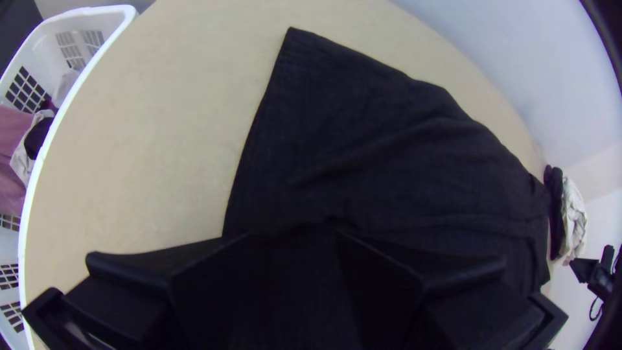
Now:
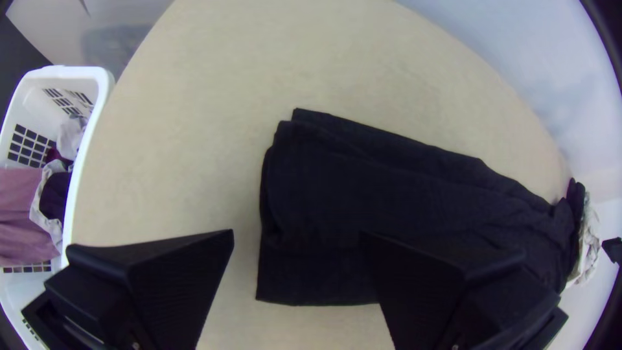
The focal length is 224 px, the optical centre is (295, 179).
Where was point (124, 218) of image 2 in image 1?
[124, 92]
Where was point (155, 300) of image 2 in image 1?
on the gripper
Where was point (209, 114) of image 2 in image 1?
[221, 27]
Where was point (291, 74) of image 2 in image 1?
[286, 14]
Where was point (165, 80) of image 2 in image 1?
[188, 9]
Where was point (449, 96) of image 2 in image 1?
[413, 51]
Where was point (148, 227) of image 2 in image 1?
[147, 96]
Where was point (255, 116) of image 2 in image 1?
[257, 31]
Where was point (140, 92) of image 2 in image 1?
[165, 15]
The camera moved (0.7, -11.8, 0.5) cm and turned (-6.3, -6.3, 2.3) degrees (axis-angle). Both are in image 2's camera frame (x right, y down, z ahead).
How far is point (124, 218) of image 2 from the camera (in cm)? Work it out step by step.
Match in image 1: (124, 92)
Lens distortion: too large to triangulate
Depth by eye ≈ 14.3 cm
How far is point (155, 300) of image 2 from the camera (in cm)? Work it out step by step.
Match in image 1: it moves with the camera, so can't triangulate
Depth by eye ≈ 4.7 cm
